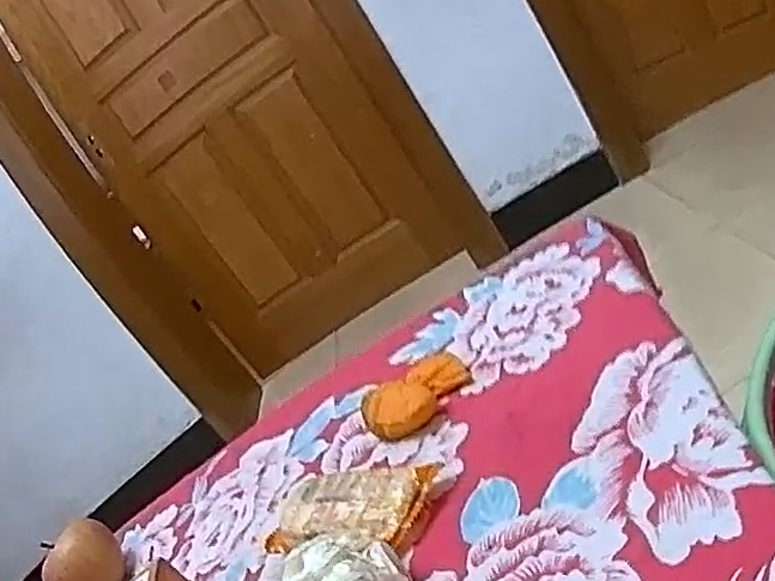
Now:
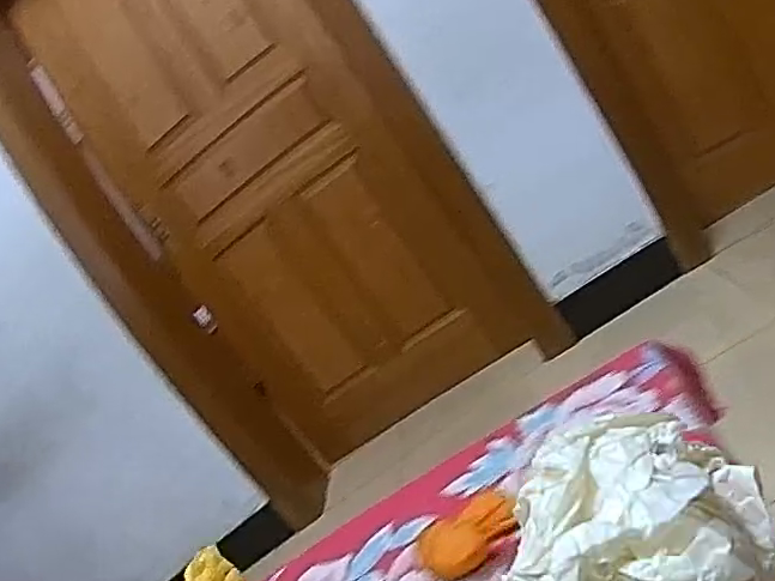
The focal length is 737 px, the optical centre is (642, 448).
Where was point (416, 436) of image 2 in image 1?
[350, 347]
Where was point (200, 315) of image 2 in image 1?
[136, 231]
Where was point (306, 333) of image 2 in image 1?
[241, 246]
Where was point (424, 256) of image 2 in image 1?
[361, 167]
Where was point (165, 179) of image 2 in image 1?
[102, 94]
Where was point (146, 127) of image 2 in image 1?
[83, 43]
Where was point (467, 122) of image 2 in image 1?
[409, 33]
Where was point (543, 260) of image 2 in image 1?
[479, 171]
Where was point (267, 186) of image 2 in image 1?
[206, 98]
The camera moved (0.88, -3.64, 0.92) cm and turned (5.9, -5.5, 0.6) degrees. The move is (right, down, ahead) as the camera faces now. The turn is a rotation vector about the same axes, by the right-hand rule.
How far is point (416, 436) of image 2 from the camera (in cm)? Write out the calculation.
Same point in image 1: (350, 347)
Lens distortion: too large to triangulate
Depth by eye ~ 204.8 cm
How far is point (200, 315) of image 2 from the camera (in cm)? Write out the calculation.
Same point in image 1: (136, 231)
Lens distortion: too large to triangulate
Depth by eye ~ 186.4 cm
